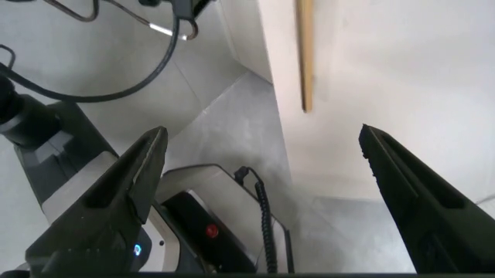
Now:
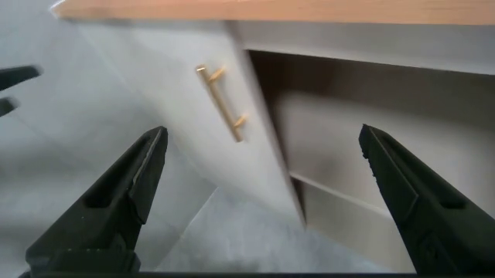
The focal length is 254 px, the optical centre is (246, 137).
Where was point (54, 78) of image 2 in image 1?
out of view
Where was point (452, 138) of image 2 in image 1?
out of view
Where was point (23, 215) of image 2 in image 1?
[66, 38]
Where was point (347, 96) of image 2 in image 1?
out of view
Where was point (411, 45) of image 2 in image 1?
out of view
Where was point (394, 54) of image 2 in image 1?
out of view
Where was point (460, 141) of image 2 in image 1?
out of view
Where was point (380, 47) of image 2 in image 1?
out of view
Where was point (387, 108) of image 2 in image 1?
out of view
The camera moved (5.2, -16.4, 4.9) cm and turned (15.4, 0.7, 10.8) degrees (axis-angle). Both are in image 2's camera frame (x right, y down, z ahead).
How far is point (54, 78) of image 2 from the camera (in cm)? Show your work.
In image 1: out of view, so can't triangulate
Depth by eye ≈ 53.0 cm
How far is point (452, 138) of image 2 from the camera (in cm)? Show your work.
In image 1: out of view, so can't triangulate
Depth by eye ≈ 43.3 cm
